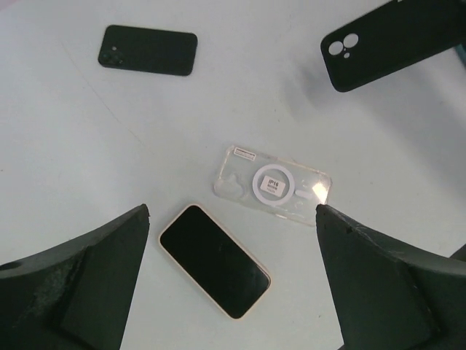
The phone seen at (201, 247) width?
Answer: 0.072 m
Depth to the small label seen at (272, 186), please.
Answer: 0.384 m
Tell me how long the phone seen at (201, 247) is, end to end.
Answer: 0.147 m
